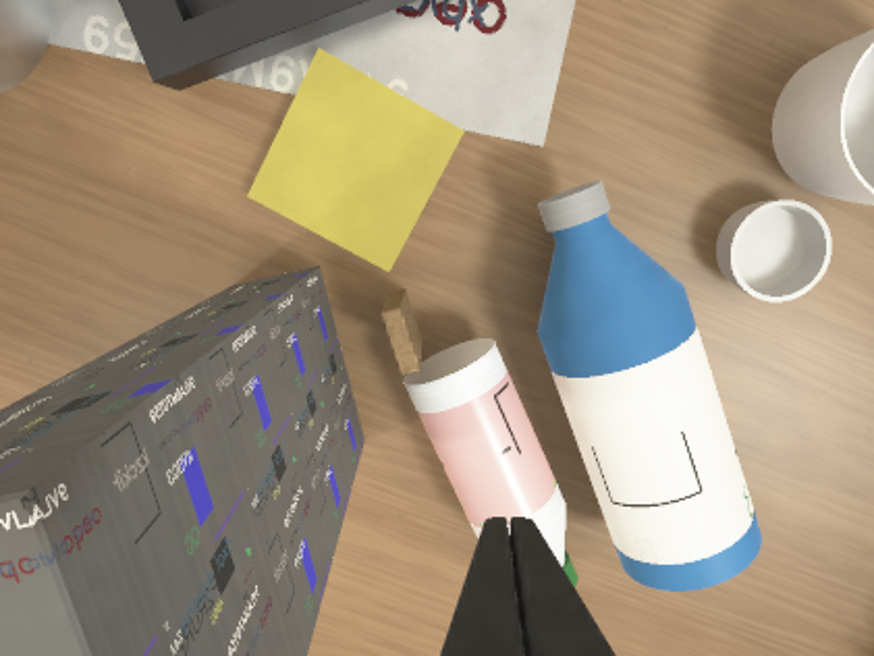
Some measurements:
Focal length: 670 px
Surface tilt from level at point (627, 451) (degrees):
30
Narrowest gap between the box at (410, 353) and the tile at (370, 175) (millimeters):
11
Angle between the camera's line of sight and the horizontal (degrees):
77
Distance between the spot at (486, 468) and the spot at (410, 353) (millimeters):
67
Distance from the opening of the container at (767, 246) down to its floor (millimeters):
17
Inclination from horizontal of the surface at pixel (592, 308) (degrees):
37
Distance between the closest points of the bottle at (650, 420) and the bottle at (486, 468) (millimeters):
16
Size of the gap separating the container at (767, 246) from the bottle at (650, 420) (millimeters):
30
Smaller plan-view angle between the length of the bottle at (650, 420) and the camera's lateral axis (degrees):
69
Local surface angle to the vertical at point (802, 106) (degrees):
3
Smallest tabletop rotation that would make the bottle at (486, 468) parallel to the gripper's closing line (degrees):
66
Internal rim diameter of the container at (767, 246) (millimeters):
44
